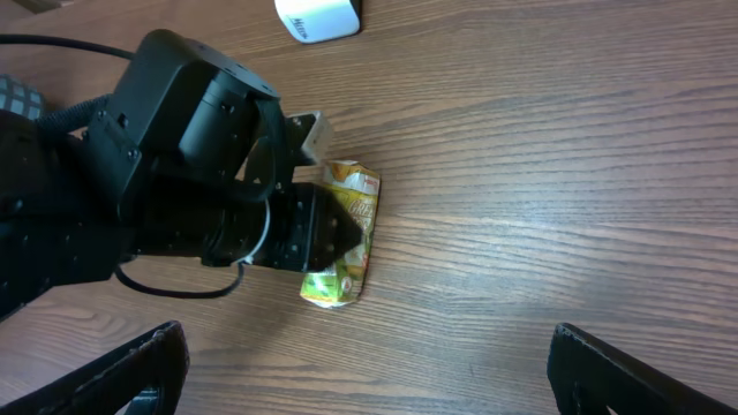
From the camera's view, to sweep the white barcode scanner away from the gripper, do you sweep to the right?
A) no
B) yes
=> A) no
If this picture were rotated 90 degrees clockwise, which of the white barcode scanner or the green packet at pixel (331, 286) would be further left?
A) the white barcode scanner
B) the green packet
=> B) the green packet
